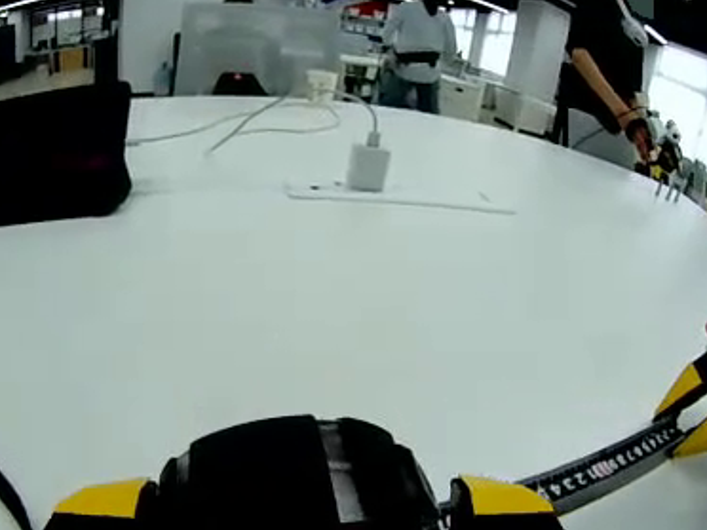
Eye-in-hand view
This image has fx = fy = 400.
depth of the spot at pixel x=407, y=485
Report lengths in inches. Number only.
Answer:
3.6
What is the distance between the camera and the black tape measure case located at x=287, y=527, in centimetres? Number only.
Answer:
7.7
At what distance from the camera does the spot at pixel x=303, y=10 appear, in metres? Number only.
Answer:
0.967
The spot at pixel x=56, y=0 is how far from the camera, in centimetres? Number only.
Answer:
335.6
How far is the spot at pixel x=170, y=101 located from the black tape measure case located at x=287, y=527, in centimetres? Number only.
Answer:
96.8
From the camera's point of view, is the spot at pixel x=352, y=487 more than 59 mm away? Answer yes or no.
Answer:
yes
